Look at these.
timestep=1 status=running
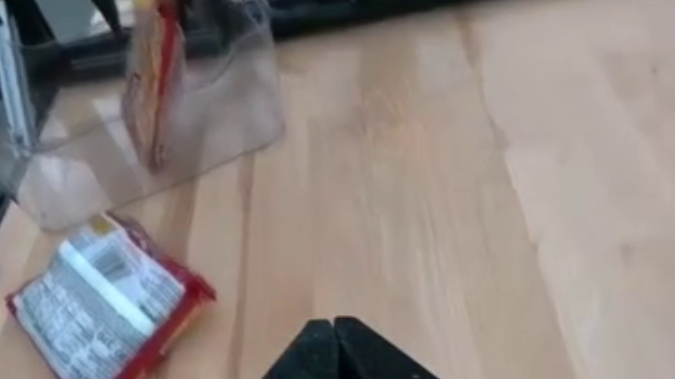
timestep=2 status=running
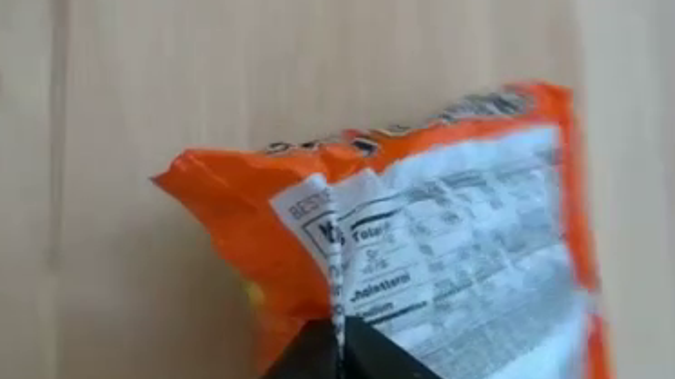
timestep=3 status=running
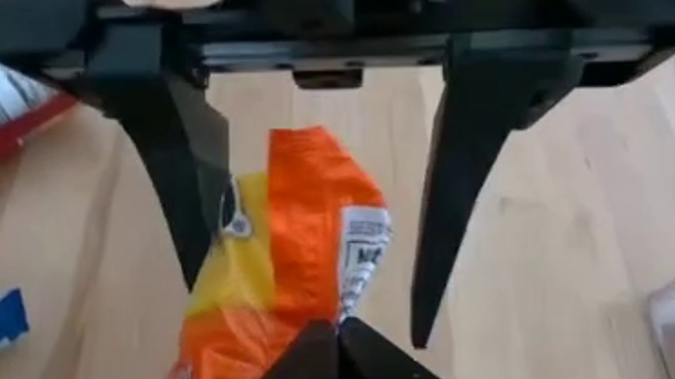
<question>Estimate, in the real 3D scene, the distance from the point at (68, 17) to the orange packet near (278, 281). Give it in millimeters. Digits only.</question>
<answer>87</answer>
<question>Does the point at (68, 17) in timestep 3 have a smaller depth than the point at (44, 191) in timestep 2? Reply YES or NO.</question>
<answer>NO</answer>
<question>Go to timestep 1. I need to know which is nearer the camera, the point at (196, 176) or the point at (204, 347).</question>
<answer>point at (204, 347)</answer>
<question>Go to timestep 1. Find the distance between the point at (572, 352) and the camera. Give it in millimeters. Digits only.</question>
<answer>322</answer>
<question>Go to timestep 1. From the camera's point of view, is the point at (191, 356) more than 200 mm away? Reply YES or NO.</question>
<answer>YES</answer>
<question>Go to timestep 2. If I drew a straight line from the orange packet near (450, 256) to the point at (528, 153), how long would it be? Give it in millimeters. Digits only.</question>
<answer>44</answer>
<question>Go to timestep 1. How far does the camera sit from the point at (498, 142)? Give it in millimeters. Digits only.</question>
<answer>446</answer>
